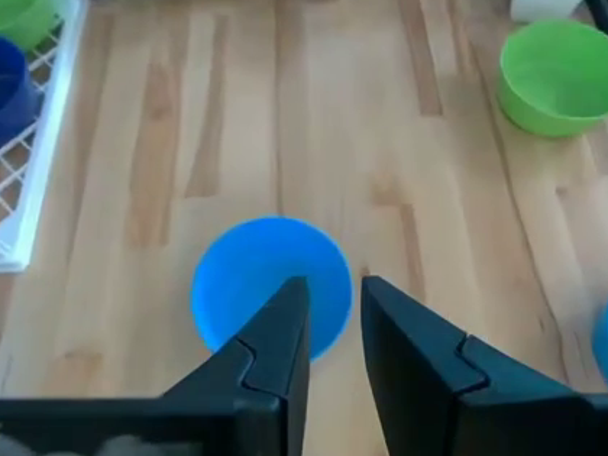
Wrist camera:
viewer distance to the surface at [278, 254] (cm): 38
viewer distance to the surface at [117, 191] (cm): 44
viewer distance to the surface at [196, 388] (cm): 6
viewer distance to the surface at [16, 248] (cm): 41
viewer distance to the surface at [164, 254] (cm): 41
